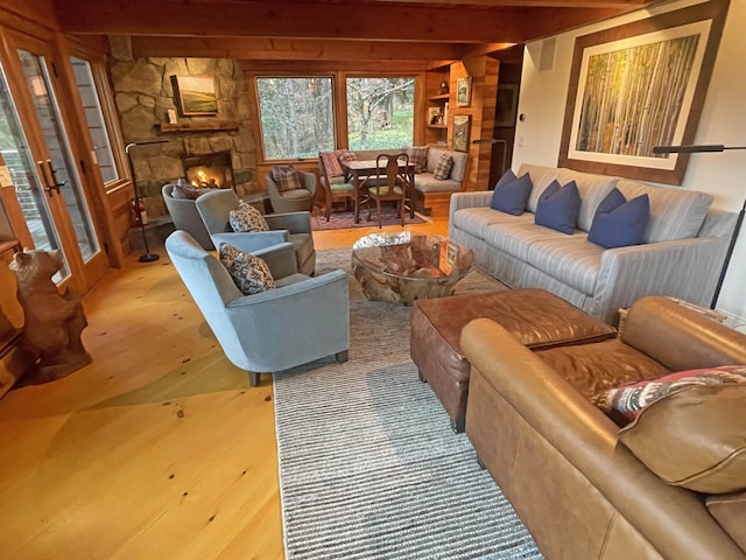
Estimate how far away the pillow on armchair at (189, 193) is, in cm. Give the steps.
Edge pixels: (172, 188), (202, 193)
True size ≈ 30.8 cm
Size in the image = √((202 - 172)² + (193 - 188)²) = 30 px
Focal length ≈ 400 px
Depth = focal length · true size / size in the image = 400 · 30.8 / 30 = 410.7 cm
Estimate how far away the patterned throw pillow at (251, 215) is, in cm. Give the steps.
Edge pixels: (229, 222), (267, 222)
True size ≈ 29.6 cm
Size in the image = 267 - 229 = 38 px
Depth = focal length · true size / size in the image = 400 · 29.6 / 38 = 311.6 cm
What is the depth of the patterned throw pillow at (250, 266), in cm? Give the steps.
Edge pixels: (224, 242), (257, 294)
True size ≈ 32.5 cm
Size in the image = √((257 - 224)² + (294 - 242)²) = 62 px
Depth = focal length · true size / size in the image = 400 · 32.5 / 62 = 209.7 cm
